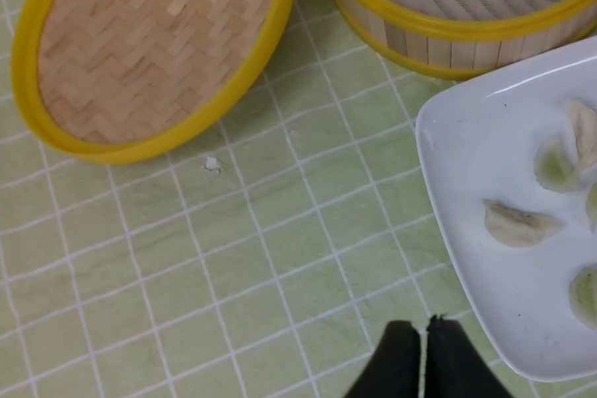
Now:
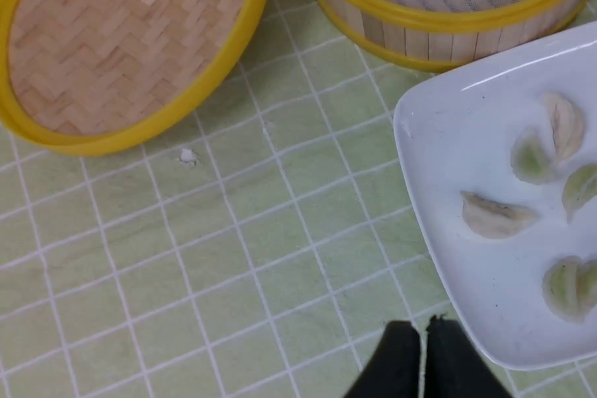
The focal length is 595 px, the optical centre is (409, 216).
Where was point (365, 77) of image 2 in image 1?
[387, 86]
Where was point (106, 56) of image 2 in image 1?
[133, 66]
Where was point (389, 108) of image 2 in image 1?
[411, 116]
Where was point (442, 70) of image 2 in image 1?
[465, 78]
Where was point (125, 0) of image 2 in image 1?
[151, 11]
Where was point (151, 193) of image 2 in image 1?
[176, 201]
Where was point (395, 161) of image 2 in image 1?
[417, 169]
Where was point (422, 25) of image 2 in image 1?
[445, 34]
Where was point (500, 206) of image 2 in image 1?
[523, 214]
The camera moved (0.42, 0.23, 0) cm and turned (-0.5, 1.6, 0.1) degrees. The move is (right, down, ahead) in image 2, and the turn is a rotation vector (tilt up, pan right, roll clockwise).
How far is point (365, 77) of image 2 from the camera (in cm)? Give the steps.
In image 1: (387, 86)
Lens distortion: small
Without the rotation = (387, 86) rotated by (0.5, -1.6, -0.1) degrees = (370, 80)
Parallax in x = 370 − 365 = 5 px, too small to triangulate
Estimated depth ≈ 48.6 cm
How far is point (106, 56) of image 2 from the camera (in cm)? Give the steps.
In image 1: (133, 66)
Lens distortion: small
Without the rotation = (133, 66) rotated by (0.5, -1.6, -0.1) degrees = (112, 59)
Parallax in x = 112 − 106 = 6 px, too small to triangulate
Estimated depth ≈ 48.0 cm
